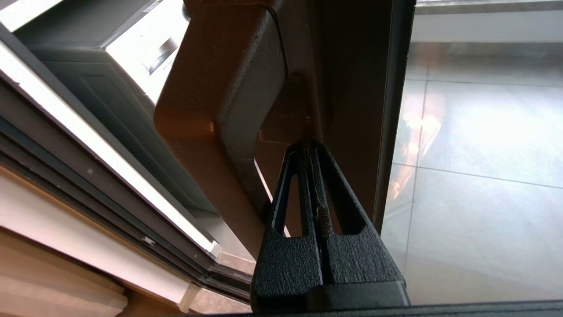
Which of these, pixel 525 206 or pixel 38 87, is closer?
pixel 38 87

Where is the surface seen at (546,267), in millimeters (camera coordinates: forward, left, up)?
(845, -784, -309)

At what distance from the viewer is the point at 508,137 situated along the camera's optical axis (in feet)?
3.62

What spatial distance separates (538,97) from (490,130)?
0.856 ft

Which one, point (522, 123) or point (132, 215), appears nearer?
point (132, 215)

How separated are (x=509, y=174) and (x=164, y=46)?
1217 millimetres

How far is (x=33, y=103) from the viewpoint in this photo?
19.88 inches

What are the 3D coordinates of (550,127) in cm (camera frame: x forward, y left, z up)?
(108.2, -102.4, 13.9)

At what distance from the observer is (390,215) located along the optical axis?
1.05 m

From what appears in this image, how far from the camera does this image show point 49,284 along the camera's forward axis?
0.79 m

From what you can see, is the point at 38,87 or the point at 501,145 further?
the point at 501,145

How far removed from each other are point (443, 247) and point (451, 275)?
8.8cm

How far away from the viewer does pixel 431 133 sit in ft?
3.94

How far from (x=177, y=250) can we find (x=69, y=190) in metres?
0.40

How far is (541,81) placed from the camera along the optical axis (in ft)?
3.88

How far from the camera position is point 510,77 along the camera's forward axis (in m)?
1.23

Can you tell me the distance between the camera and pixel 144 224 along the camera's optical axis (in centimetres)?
75.8

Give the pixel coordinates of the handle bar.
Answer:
(220, 88)
